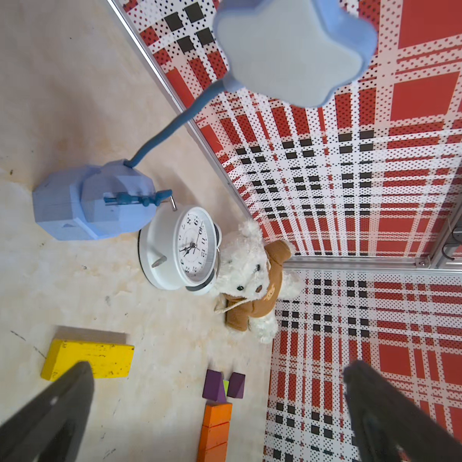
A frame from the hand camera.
When the wrist drifts right in the image from above the alarm clock, is it going away from or toward the teddy bear? Answer: Toward
If the alarm clock and the teddy bear swapped places, would the alarm clock end up farther right in the picture? Answer: Yes
